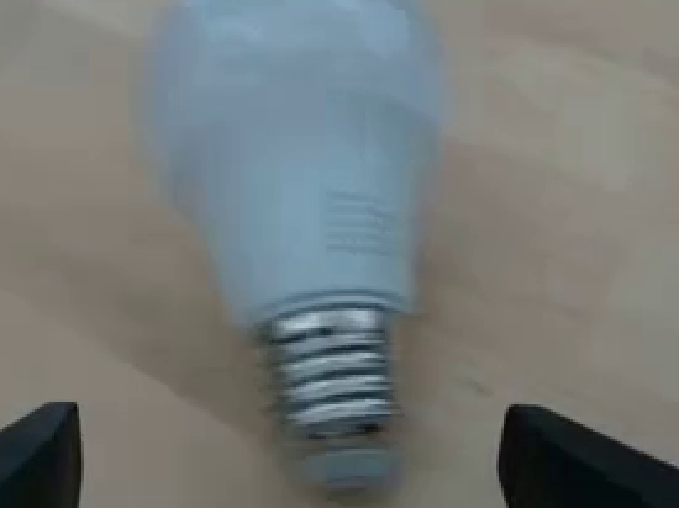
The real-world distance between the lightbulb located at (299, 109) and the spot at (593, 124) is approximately 94 millimeters.
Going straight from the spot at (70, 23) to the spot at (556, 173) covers 147 millimeters.
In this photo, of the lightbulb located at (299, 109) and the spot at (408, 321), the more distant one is the spot at (408, 321).
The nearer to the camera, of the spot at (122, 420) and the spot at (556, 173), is the spot at (122, 420).
